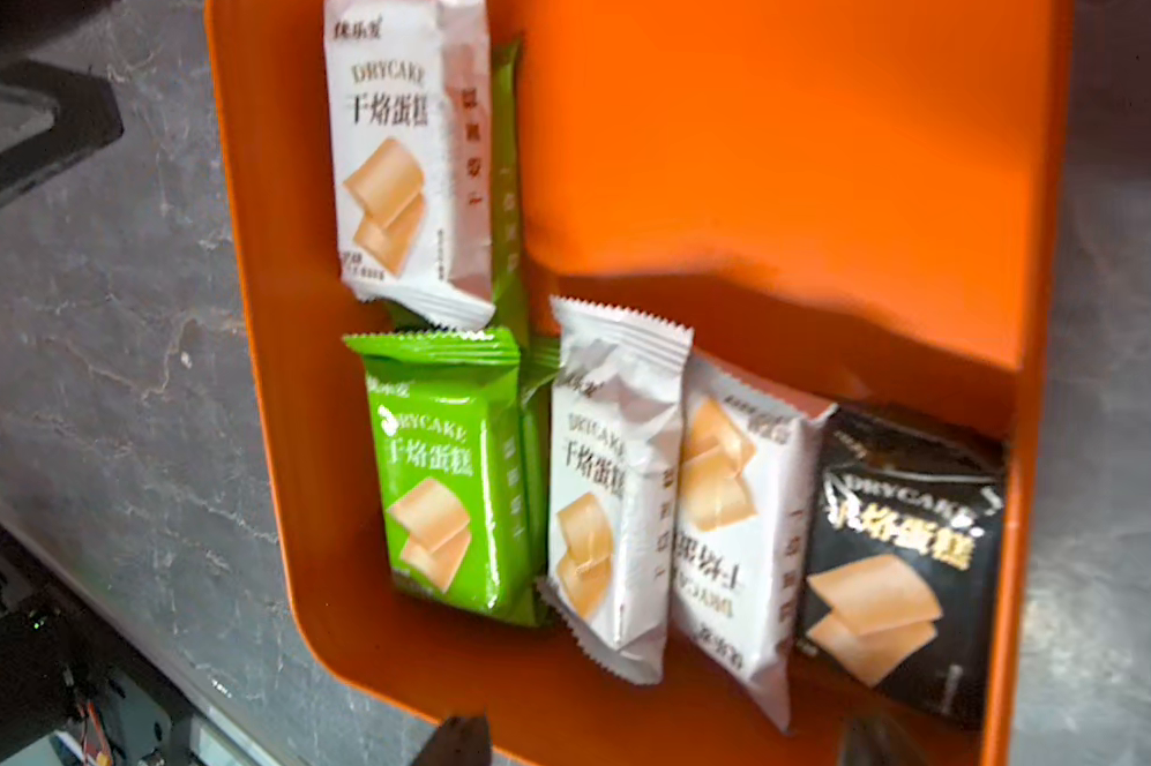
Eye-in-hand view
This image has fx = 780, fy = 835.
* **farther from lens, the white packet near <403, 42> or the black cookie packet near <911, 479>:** The white packet.
